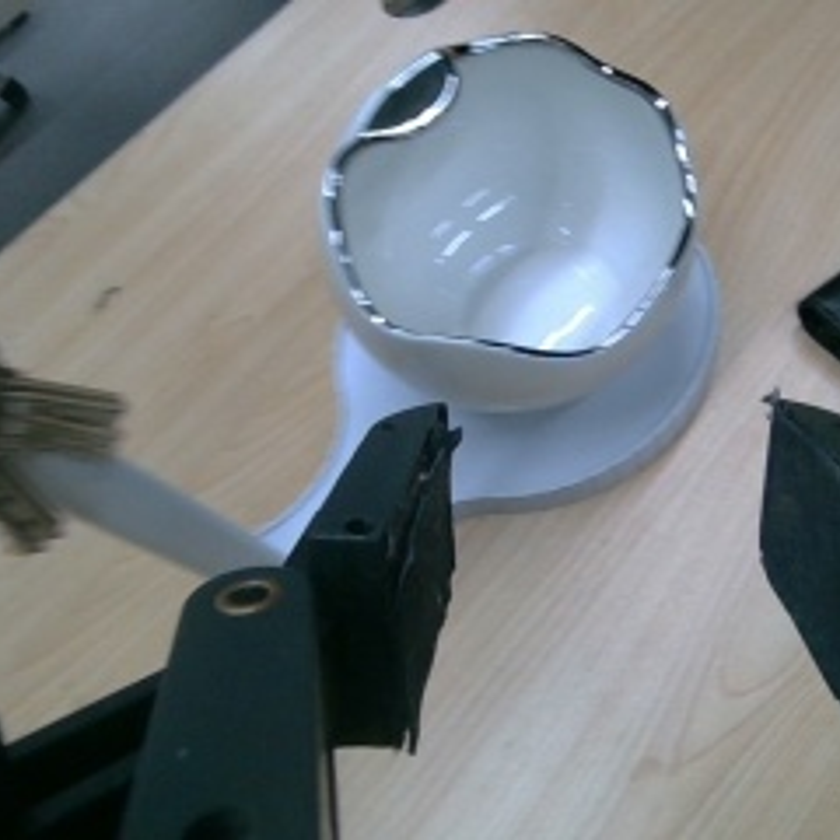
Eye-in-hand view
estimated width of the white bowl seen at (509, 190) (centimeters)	11.9
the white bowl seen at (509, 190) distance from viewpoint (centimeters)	32.0
